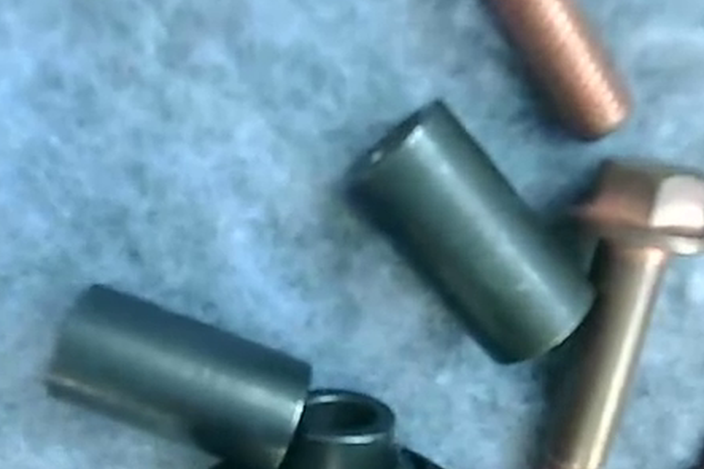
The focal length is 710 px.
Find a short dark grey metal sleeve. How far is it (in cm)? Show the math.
Position in the image: (428, 183)
Edges: (386, 135), (560, 342)
Apparent size = √((560 - 386)² + (342 - 135)²) = 270 px
True size ≈ 3.5 cm
Depth = focal length × true size / apparent size = 710 × 3.5 / 270 = 9.2 cm
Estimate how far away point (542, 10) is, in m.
0.082
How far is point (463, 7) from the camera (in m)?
0.083
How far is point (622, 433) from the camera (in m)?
0.112
